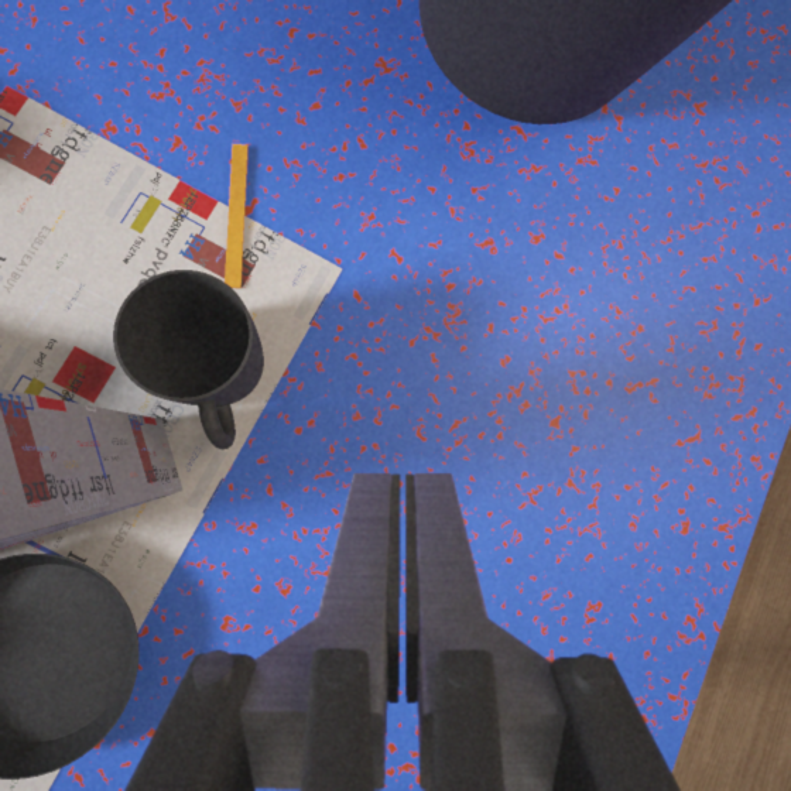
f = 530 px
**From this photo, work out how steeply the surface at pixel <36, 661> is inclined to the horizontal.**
0 degrees

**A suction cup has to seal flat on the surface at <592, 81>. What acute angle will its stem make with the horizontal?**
10 degrees

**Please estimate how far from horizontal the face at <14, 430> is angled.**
90 degrees

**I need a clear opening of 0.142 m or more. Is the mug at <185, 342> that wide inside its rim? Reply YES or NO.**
NO

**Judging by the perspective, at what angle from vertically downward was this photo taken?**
9 degrees

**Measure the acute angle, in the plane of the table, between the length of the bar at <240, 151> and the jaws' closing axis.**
89 degrees

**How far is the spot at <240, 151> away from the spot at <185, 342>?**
0.153 m

